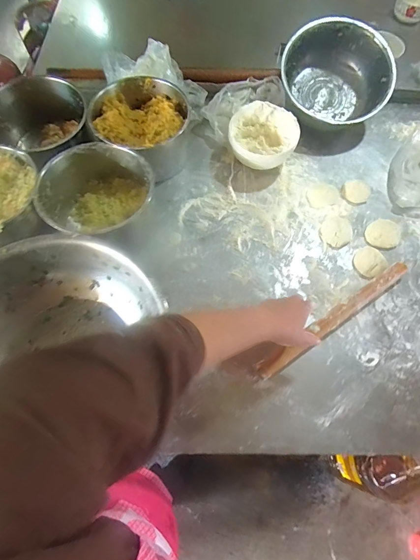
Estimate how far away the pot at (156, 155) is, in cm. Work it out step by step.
Edge pixels: (156, 77), (156, 183)
Real size ≈ 24.2 cm
Size in pixels = 183 − 77 = 106 px
Focal length ≈ 310 px
Distance from the camera = focal length × real size ÷ size in pixels = 310 × 24.2 ÷ 106 = 70.8 cm
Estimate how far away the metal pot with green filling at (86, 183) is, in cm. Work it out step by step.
Edge pixels: (35, 188), (153, 188)
Real size ≈ 24.3 cm
Size in pixels = 153 − 35 = 118 px
Distance from the camera = focal length × real size ÷ size in pixels = 310 × 24.3 ÷ 118 = 63.8 cm
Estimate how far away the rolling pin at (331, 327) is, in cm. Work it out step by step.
Edge pixels: (258, 375), (406, 265)
Real size ≈ 35.2 cm
Size in pixels = √((406 − 258)² + (375 − 265)²) = 184 px
Distance from the camera = focal length × real size ÷ size in pixels = 310 × 35.2 ÷ 184 = 59.3 cm
